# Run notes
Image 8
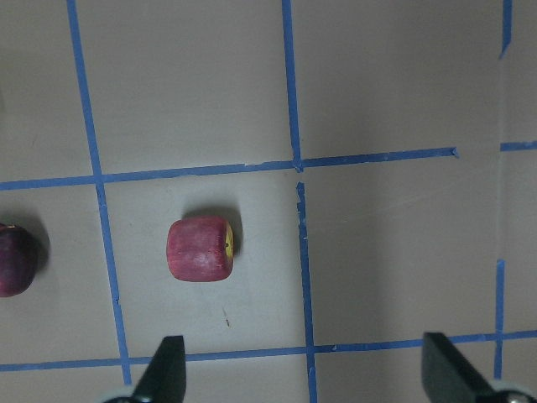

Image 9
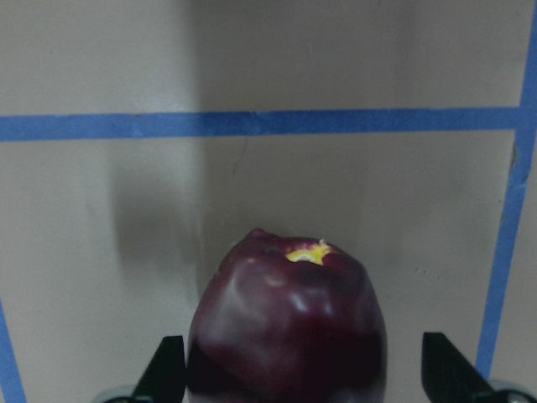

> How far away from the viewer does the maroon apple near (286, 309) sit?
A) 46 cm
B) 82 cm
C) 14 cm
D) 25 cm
C)
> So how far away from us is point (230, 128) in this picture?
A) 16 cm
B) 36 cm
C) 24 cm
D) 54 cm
A)
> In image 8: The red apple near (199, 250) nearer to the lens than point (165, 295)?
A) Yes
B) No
A)
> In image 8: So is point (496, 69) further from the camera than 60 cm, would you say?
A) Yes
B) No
B)
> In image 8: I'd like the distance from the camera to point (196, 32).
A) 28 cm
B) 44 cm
B)
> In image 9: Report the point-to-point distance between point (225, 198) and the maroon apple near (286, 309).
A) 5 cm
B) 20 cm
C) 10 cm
A)
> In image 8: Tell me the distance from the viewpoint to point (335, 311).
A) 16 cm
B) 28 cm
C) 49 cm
C)
